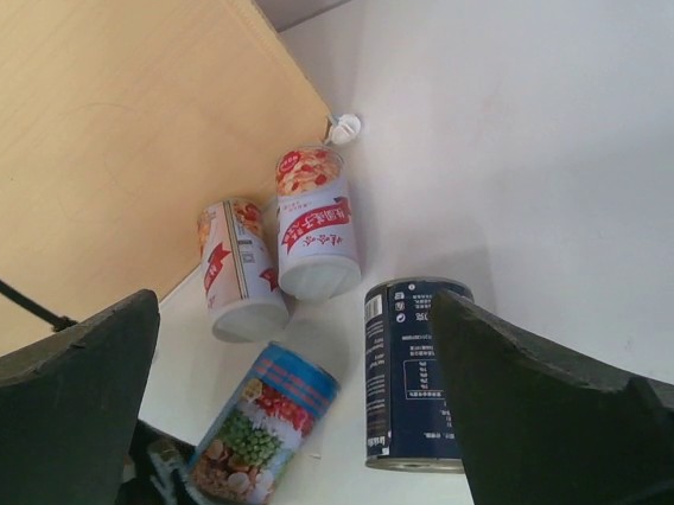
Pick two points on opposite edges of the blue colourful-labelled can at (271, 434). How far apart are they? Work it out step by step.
Physical span: about 5.6 cm
Opposite edges: (226, 406), (296, 451)
Apparent span = sqrt((296 - 226)^2 + (451 - 406)^2) = 83 px
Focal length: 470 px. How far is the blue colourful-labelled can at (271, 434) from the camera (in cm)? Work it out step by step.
Distance = focal length * physical span / apparent span = 470 * 5.6 / 83 = 31.7 cm
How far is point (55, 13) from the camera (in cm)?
29.9
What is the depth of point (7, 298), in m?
0.406
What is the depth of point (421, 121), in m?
0.434
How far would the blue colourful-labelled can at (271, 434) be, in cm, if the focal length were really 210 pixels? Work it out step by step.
Distance = focal length * physical span / apparent span = 210 * 5.6 / 83 = 14.2 cm
